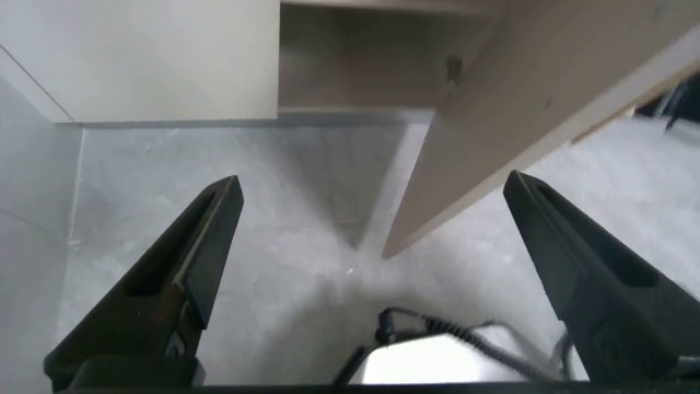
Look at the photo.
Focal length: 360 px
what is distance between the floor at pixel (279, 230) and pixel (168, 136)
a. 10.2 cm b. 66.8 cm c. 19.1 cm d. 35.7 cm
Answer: d
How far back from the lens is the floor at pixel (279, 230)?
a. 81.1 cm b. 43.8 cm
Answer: a
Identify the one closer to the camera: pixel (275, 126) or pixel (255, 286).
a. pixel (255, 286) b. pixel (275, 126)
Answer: a
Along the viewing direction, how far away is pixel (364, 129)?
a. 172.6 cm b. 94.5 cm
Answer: b
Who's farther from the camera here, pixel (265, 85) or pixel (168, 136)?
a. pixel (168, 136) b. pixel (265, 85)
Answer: a
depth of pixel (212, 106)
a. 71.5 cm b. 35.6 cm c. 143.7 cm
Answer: a
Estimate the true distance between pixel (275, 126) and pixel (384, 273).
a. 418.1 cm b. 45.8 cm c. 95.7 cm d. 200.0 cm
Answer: b
